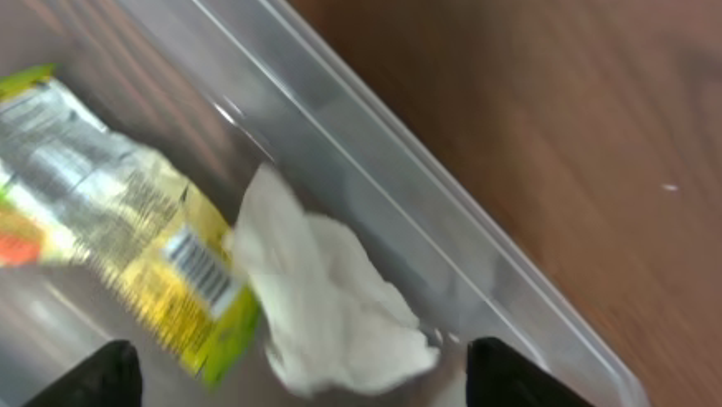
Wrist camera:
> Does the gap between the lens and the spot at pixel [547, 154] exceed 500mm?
no
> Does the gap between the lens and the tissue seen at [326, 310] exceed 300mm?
no
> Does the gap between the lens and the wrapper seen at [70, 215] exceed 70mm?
yes
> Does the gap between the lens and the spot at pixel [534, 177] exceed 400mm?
no
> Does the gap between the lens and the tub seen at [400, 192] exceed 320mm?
no
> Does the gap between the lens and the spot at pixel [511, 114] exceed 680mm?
no
